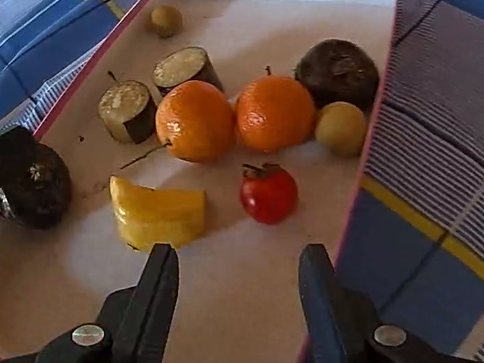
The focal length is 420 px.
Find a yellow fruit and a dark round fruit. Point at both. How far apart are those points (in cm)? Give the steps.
Yellow fruit: at (343, 126), depth ~ 19.5 cm
Dark round fruit: at (335, 70), depth ~ 21.4 cm
Offset in the image plane ~ 3.0 cm
Depth offset = 21.4 - 19.5 = 1.9 cm
Distance = sqrt(offset in the image plane**2 + depth offset**2) = sqrt(3.0**2 + 1.9**2) = 3.6 cm
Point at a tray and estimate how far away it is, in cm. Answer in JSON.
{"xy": [237, 333], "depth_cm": 16.8}
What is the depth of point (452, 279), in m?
0.16
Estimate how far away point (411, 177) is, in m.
0.20
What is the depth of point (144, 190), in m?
0.19
